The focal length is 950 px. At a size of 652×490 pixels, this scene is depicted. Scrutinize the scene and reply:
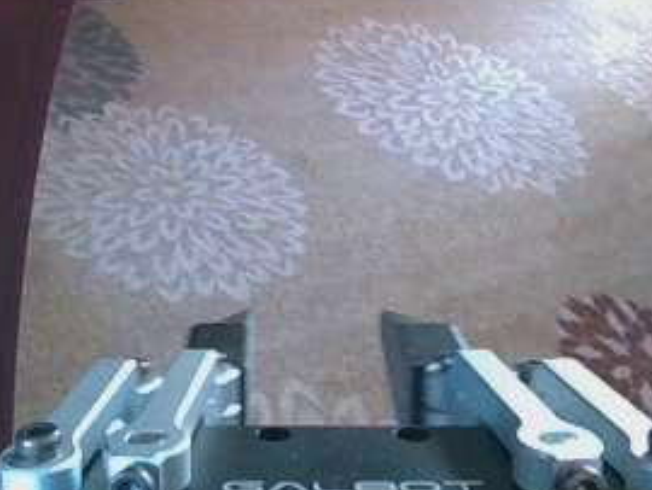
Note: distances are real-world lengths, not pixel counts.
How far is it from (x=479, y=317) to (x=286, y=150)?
0.319m

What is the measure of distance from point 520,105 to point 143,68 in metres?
0.611

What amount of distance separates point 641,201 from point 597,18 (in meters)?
0.638

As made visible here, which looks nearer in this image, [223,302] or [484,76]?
[223,302]

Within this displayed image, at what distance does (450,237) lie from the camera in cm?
117.7

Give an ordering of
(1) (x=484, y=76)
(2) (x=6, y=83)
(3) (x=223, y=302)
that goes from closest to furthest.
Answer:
(2) (x=6, y=83) → (3) (x=223, y=302) → (1) (x=484, y=76)

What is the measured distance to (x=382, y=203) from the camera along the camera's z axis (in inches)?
46.55

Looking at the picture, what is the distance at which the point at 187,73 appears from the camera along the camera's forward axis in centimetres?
125.7

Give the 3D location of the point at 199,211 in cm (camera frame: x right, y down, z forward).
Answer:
(-14.2, -3.9, 106.2)

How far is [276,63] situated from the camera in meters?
1.356

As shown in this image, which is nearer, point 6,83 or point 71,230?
point 6,83

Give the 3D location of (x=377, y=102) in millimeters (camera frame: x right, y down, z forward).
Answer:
(75, -208, 1364)

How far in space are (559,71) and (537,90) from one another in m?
0.114

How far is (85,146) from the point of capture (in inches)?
42.51

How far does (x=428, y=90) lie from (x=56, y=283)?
724 millimetres

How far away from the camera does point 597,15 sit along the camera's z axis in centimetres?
190.5

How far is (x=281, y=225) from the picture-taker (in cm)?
109.1

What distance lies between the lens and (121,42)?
50.04 inches

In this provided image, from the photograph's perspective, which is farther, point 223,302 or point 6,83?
point 223,302

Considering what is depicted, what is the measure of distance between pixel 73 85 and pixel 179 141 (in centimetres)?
15.7

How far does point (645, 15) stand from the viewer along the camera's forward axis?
1.992 metres

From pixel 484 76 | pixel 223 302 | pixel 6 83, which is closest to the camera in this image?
pixel 6 83

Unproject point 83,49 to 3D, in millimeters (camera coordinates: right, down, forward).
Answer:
(-324, -261, 1229)
